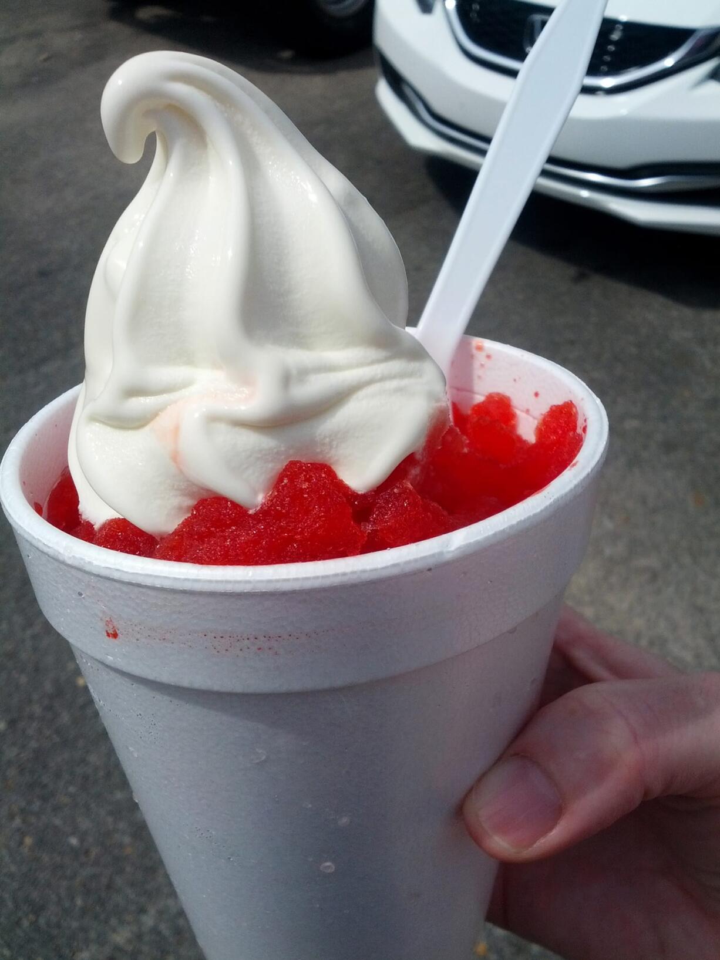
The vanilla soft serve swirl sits 223mm from the camera.
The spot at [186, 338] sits 229mm from the camera.
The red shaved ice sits 213mm from the camera.
